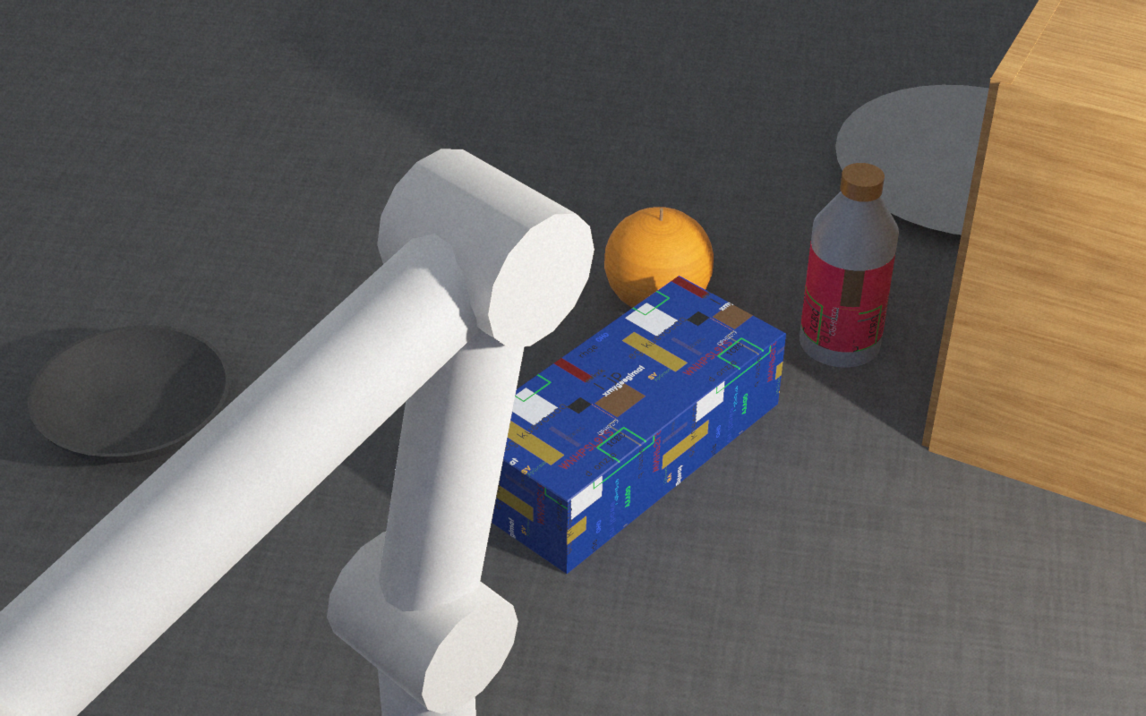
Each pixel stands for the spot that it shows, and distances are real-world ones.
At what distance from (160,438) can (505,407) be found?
512 mm

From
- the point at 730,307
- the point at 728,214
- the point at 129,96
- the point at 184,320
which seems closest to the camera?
the point at 730,307

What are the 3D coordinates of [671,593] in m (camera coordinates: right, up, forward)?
(0.064, -0.154, 1.165)

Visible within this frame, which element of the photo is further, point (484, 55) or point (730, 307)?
point (484, 55)

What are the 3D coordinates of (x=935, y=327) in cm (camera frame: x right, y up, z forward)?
(28.0, 2.4, 137.7)

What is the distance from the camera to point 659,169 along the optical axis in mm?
1536

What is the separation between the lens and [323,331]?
75.1 centimetres

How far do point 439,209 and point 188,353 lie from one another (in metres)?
0.583

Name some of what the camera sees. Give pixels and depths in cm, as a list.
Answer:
- bottle (850, 272): 128.1 cm

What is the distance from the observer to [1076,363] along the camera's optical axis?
1.167 meters

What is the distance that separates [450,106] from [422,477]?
0.823 m

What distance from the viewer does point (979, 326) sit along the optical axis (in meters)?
1.186

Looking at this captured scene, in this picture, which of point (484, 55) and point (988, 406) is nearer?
point (988, 406)

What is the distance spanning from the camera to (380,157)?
5.073 ft

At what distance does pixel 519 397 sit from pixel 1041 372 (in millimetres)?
349

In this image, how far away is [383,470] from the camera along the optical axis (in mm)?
1250

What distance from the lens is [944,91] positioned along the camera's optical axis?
63.24 inches

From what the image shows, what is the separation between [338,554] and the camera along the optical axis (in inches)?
46.80
